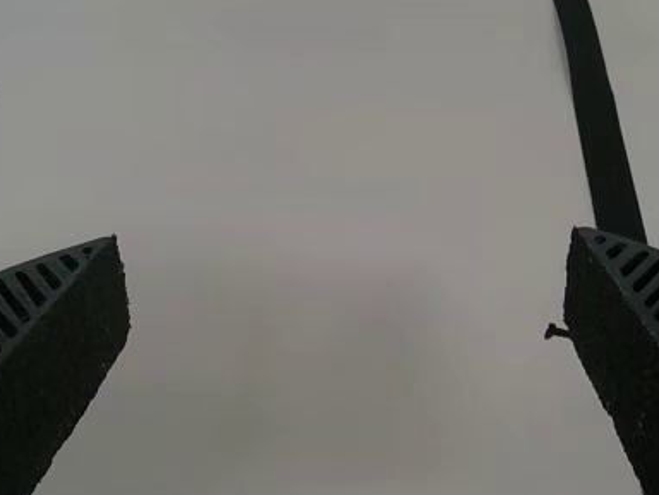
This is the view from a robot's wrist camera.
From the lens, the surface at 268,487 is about 0.273 m away.
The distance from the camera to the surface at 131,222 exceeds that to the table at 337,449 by 0.084 m.
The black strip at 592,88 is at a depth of 0.407 m.
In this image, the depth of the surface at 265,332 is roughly 0.317 m.
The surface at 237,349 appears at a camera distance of 0.313 m.
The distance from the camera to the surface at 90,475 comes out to 0.282 m.
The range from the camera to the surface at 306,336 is 0.315 m.
